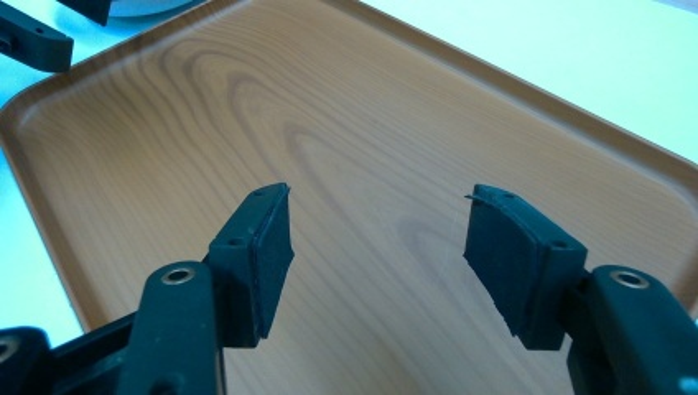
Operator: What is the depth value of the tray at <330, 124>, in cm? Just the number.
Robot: 22.8
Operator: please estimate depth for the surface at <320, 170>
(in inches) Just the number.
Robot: 8.2
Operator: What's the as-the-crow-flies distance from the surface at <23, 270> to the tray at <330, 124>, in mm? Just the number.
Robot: 187
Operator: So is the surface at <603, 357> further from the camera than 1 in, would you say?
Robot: Yes.
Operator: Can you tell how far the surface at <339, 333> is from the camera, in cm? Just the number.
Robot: 15.7
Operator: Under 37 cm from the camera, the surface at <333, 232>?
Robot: Yes.
